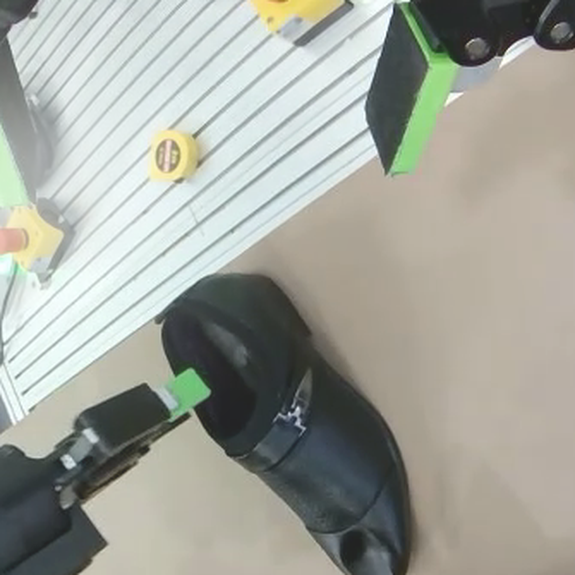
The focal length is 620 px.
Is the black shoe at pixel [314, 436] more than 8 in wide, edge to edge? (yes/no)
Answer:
no
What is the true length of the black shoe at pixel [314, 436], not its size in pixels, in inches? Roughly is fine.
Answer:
In the real world, the longest dimension of the black shoe at pixel [314, 436] is about 10 in.
